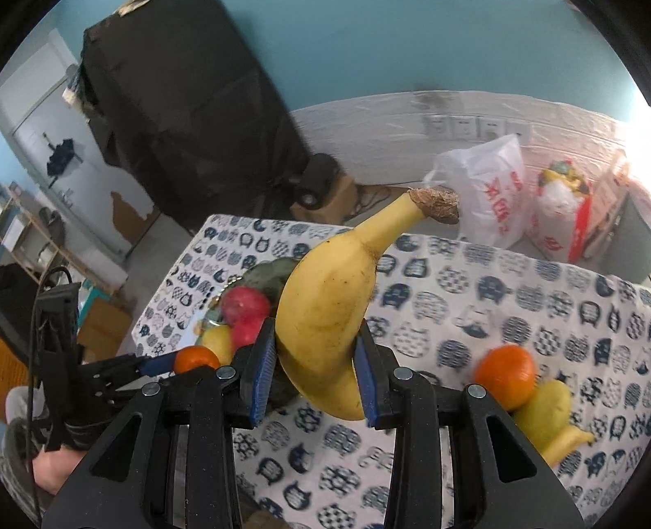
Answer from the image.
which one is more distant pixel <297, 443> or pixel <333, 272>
Pixel <297, 443> is further.
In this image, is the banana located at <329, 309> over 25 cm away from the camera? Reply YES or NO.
NO.
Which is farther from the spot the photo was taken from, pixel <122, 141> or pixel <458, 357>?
pixel <122, 141>
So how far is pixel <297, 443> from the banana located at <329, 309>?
About 24.0 cm.
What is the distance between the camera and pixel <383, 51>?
Around 51.2 cm.
